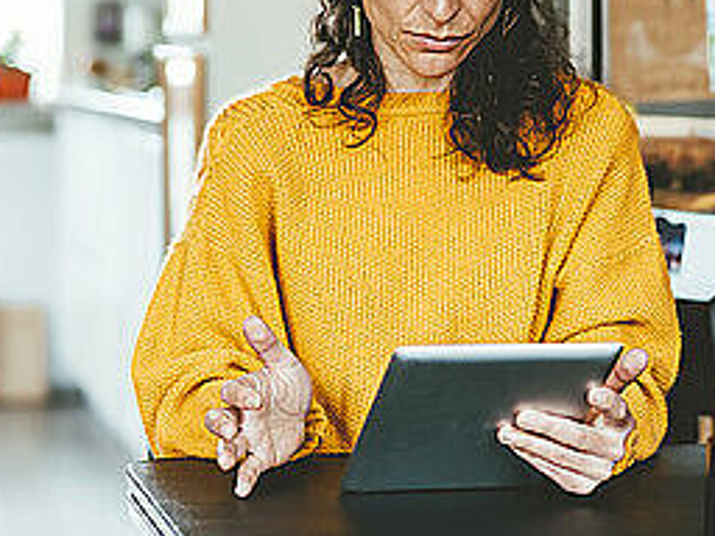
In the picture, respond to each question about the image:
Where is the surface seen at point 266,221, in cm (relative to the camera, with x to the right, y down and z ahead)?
(-9, -4, 212)

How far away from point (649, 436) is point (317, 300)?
333 mm

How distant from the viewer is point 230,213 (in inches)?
82.7

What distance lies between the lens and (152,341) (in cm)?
207

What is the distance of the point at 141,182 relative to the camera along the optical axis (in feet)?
18.7

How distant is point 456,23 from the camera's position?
207 centimetres

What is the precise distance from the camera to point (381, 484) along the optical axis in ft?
6.13

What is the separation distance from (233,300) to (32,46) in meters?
5.42

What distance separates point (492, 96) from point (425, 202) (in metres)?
0.12

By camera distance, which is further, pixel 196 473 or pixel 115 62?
pixel 115 62

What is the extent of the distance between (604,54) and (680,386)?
50 cm

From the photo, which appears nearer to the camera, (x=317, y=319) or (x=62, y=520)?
(x=317, y=319)

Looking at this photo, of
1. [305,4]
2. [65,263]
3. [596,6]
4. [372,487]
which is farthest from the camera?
[65,263]

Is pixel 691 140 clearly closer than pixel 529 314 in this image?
No

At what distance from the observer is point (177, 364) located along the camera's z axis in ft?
6.70

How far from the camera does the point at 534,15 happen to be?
2198 mm

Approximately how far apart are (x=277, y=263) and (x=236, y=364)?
0.46ft

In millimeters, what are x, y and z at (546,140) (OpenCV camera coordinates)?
(179, -121, 2126)

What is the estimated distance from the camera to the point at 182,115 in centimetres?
517

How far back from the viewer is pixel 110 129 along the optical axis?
20.2 feet

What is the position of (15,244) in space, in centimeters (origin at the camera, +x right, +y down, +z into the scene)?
(-111, -8, 719)

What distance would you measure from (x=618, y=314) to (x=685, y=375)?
1.19 meters

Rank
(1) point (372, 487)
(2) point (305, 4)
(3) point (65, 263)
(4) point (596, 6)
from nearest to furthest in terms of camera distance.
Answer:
(1) point (372, 487) → (4) point (596, 6) → (2) point (305, 4) → (3) point (65, 263)
